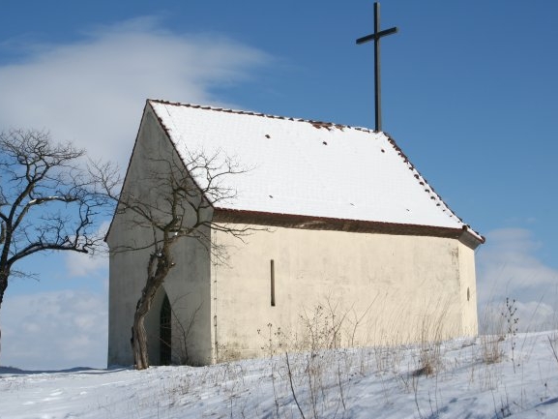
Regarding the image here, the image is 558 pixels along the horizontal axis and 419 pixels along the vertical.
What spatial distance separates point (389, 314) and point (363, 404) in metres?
15.1

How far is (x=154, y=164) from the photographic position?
24.5 metres

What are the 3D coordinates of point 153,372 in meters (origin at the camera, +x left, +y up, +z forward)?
(2.88, -3.72, 18.96)

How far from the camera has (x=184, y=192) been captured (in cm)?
2210

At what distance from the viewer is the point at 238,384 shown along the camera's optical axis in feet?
40.4

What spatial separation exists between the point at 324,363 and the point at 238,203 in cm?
959

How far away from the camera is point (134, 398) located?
13.6 meters

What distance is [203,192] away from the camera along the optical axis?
21.1 meters

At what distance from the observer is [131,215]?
25.8 metres

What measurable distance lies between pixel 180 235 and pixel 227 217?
4.44 ft

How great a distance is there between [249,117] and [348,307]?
7.01 metres

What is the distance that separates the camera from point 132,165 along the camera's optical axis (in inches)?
1032

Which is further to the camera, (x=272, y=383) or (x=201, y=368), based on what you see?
(x=201, y=368)

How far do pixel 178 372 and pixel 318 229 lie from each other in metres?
6.56

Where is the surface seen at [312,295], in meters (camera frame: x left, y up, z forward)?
(-0.91, -2.30, 22.20)

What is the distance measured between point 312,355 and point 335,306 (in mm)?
10494

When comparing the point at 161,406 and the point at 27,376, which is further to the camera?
the point at 27,376

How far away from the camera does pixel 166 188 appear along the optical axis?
77.9ft

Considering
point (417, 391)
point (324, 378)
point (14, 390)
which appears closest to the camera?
point (417, 391)

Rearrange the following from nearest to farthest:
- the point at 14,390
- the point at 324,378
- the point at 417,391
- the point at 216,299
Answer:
the point at 417,391
the point at 324,378
the point at 14,390
the point at 216,299

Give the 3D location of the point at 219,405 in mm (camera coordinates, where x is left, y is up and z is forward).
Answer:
(783, -2563, 10827)

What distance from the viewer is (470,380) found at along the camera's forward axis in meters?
8.57

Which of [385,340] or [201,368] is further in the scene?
[385,340]
